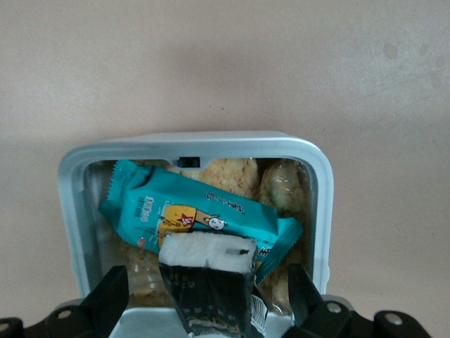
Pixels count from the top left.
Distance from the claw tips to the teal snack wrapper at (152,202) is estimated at 53 mm.
